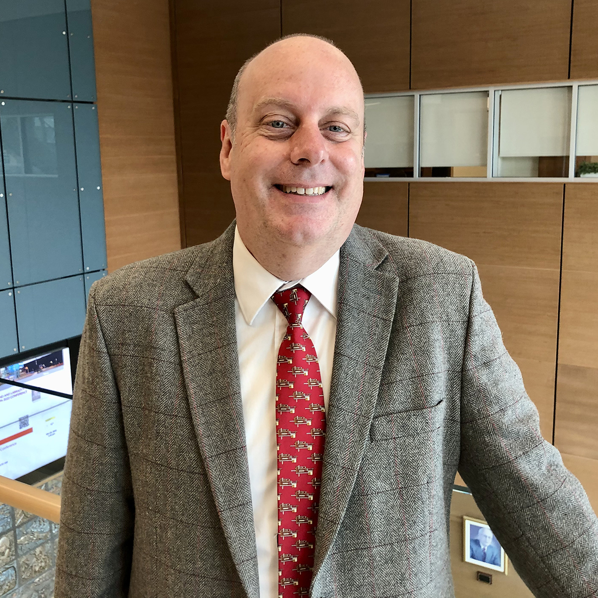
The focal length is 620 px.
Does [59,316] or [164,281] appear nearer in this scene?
[164,281]

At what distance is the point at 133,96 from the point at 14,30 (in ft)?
4.40

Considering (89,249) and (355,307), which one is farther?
(89,249)

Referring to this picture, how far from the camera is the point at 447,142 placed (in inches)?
209

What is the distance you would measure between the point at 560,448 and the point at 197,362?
487 cm

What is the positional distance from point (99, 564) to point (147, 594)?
0.35ft

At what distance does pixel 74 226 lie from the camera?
17.7ft

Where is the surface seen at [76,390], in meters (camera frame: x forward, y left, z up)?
(1.19, 0.43, -0.18)

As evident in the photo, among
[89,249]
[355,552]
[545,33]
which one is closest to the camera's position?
[355,552]

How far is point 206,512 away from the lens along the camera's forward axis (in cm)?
108

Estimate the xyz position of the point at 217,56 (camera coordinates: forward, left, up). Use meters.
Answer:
(6.19, 0.82, 2.44)

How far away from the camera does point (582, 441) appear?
16.7 feet

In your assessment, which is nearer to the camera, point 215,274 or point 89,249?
point 215,274

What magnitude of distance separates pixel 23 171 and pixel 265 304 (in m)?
4.41

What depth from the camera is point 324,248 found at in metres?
1.12

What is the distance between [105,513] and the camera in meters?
1.16

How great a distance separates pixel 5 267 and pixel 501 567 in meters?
4.51

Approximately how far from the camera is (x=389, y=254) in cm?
119

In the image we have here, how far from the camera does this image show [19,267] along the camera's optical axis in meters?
4.94

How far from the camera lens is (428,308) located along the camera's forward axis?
1.10 meters

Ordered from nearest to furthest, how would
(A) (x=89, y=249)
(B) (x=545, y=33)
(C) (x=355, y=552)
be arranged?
(C) (x=355, y=552)
(B) (x=545, y=33)
(A) (x=89, y=249)

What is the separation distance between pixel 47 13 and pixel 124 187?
5.21 feet

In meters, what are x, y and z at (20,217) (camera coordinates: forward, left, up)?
(4.90, 2.22, 0.65)
